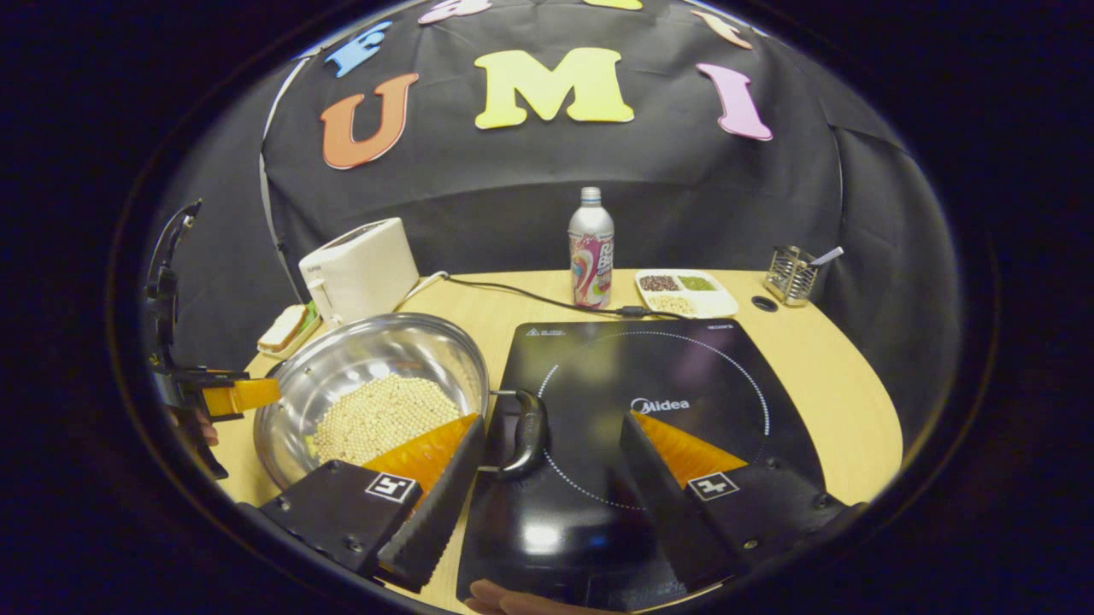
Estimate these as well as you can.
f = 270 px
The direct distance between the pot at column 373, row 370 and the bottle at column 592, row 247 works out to 0.331 m.
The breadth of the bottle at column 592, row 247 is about 0.060 m.
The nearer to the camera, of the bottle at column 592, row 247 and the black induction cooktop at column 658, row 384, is the black induction cooktop.
